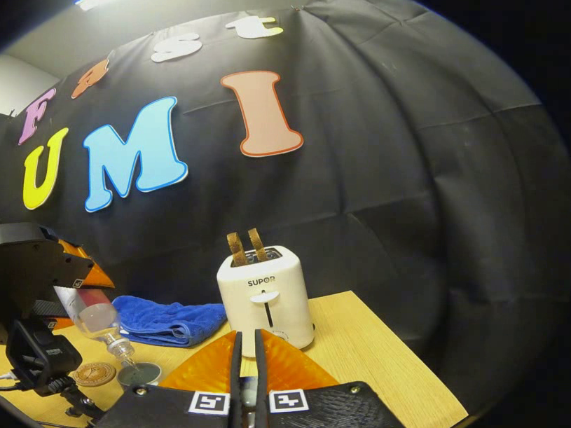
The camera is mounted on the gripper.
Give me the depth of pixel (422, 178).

477 millimeters

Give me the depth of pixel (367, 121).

518 millimeters

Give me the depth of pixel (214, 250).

506 millimeters

